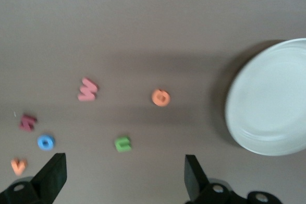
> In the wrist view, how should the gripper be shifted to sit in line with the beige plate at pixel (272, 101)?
right by 232 millimetres, then up by 15 millimetres
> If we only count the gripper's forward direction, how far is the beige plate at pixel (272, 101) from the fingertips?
~169 millimetres
